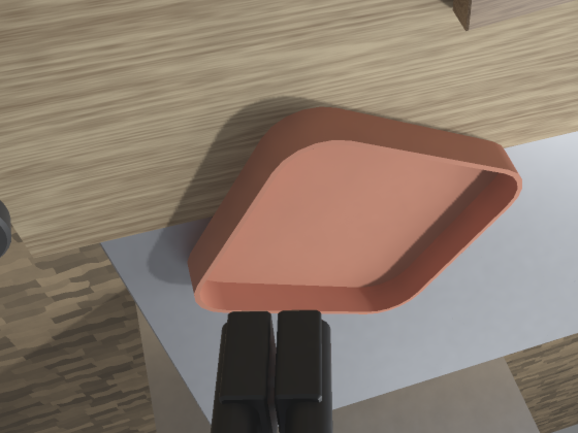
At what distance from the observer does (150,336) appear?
5.636ft

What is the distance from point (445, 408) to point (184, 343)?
3.090ft

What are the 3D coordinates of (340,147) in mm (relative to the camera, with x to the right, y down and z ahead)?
(42, -57, 570)

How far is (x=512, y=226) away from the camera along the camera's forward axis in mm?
766

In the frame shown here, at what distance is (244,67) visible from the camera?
0.479 m

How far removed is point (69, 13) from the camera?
413 millimetres

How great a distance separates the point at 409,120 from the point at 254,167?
0.445ft

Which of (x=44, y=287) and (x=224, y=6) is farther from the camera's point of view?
(x=44, y=287)

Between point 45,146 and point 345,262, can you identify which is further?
point 345,262

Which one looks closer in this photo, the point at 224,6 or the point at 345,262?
the point at 224,6

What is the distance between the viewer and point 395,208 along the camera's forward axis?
666 mm

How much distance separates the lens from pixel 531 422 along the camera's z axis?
150.4cm

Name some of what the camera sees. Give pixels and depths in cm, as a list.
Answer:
- tray [348,214]: 65.3 cm

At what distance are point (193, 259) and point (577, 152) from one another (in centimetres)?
39.3

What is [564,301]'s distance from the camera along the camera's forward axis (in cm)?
99.3

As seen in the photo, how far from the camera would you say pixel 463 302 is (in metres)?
0.898

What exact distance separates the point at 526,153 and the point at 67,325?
1.523 meters

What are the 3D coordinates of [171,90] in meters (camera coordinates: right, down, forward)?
(-0.080, -0.087, 0.479)
